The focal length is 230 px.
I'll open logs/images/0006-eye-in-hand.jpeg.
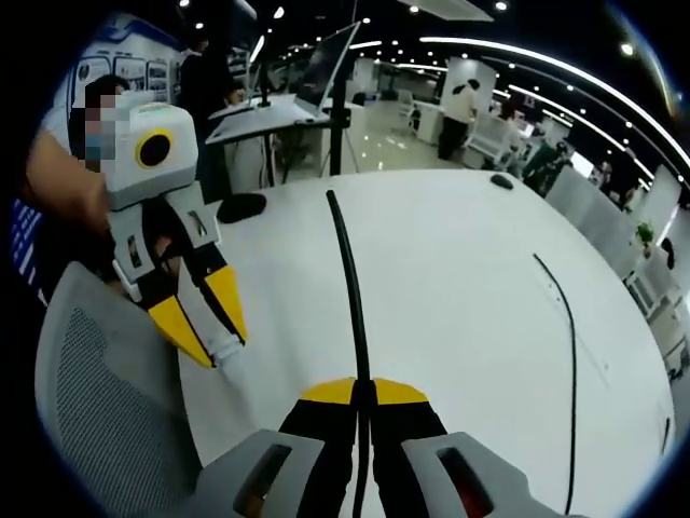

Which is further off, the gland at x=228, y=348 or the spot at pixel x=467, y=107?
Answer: the spot at pixel x=467, y=107
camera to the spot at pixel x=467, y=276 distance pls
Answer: roughly 33.3 cm
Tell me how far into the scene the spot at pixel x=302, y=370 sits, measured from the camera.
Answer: roughly 21.7 cm
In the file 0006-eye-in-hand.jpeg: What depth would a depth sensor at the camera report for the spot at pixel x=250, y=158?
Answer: roughly 143.6 cm
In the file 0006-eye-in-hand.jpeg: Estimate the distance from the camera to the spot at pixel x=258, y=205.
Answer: roughly 38.9 cm
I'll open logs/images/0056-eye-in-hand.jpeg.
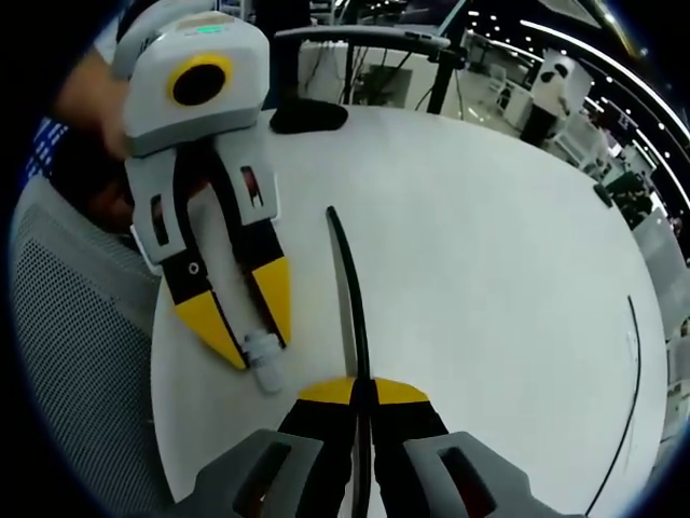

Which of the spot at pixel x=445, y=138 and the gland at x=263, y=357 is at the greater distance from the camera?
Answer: the spot at pixel x=445, y=138
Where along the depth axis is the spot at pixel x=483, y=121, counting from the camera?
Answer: roughly 241.7 cm
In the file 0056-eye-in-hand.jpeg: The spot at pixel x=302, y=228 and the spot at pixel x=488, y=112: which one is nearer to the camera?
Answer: the spot at pixel x=302, y=228
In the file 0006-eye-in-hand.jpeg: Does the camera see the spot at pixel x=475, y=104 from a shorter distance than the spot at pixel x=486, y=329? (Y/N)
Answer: N
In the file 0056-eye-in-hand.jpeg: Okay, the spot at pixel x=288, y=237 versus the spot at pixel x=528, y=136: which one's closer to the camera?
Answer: the spot at pixel x=288, y=237
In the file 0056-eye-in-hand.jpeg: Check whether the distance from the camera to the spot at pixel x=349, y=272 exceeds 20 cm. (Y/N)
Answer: N
